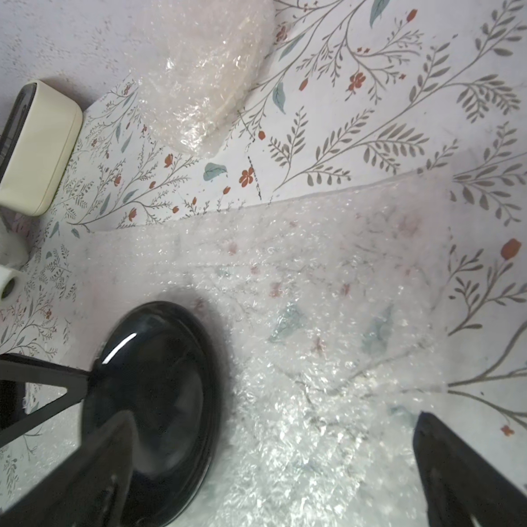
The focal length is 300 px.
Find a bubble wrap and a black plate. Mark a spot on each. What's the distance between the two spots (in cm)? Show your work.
Bubble wrap: pixel (212, 38), depth ~ 25.5 cm
Black plate: pixel (156, 377), depth ~ 25.3 cm
Offset in the image plane ~ 27.4 cm
Depth offset = 25.5 - 25.3 = 0.2 cm
Distance = sqrt(offset in the image plane**2 + depth offset**2) = sqrt(27.4**2 + 0.2**2) = 27.4 cm
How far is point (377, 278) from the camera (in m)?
0.18
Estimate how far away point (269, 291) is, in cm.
22.0
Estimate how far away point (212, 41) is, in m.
0.26
